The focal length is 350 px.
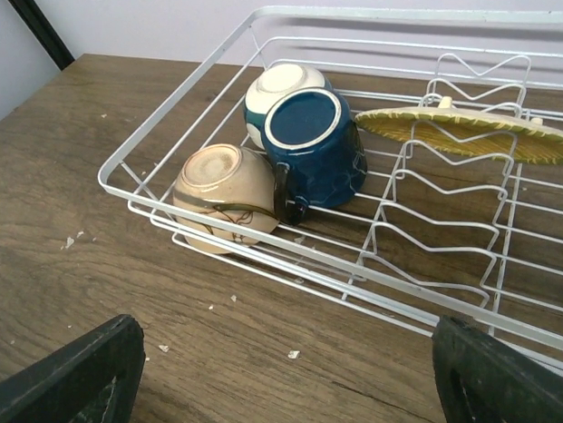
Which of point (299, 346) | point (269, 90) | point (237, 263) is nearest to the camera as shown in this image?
point (299, 346)

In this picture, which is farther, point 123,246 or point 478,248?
point 123,246

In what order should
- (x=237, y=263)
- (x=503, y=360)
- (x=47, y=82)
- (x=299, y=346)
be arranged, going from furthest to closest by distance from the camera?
(x=47, y=82) → (x=237, y=263) → (x=299, y=346) → (x=503, y=360)

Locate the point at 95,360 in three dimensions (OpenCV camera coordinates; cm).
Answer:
(-3.8, 3.1, 7.2)

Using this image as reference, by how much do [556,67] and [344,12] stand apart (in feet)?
0.827

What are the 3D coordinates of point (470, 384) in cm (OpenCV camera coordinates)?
(4.2, 3.8, 7.7)

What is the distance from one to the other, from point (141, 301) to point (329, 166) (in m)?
0.226

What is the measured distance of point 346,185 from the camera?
344mm

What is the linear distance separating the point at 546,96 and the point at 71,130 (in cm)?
66.8

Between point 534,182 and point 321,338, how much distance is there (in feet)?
0.849

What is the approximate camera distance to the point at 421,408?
0.832 feet

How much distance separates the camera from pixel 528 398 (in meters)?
0.059

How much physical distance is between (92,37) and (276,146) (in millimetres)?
603

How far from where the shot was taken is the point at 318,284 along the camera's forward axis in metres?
0.326

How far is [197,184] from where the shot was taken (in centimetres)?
32.1

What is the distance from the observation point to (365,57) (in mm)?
487

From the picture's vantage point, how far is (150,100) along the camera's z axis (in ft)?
1.879

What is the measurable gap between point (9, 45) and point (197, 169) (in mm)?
622

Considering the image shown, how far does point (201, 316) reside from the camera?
32.9 cm

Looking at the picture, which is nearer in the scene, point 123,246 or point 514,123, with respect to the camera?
point 514,123

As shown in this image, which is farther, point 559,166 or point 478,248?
point 559,166

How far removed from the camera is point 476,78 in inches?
17.12

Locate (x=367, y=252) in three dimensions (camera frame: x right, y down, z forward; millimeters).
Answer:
(78, 37, 318)
